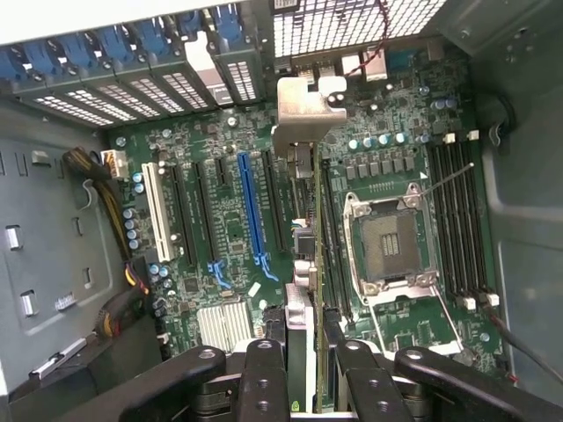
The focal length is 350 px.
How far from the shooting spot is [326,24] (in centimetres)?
22.2

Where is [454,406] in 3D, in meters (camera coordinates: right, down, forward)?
(0.046, 0.051, 0.091)

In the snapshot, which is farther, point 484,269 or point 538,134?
point 484,269

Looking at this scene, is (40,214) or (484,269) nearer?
(40,214)

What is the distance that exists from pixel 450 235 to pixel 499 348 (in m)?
0.116

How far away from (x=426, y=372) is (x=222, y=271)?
0.231 metres

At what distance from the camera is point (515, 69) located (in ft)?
0.808

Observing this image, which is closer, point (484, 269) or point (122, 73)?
point (122, 73)

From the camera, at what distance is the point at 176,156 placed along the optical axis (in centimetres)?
30.4

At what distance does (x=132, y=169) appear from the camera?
304 mm

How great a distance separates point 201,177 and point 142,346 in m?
0.146

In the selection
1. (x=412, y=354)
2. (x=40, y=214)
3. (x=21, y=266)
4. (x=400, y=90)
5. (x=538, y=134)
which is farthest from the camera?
(x=400, y=90)

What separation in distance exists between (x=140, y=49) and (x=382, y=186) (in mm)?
213

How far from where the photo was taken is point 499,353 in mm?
313

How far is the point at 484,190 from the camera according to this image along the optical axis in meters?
0.306

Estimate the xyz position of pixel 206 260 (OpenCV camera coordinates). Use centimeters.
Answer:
(-6.6, 4.0, 30.9)

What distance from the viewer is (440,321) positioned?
312 millimetres

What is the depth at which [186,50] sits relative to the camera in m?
0.196

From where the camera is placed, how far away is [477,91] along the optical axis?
29.4cm

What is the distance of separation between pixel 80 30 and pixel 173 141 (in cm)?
14.9

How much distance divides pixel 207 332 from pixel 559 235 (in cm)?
28.2

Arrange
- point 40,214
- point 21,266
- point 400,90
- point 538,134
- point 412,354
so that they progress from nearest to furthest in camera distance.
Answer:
point 412,354, point 21,266, point 40,214, point 538,134, point 400,90

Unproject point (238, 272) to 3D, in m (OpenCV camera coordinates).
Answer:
(-0.037, 0.051, 0.309)
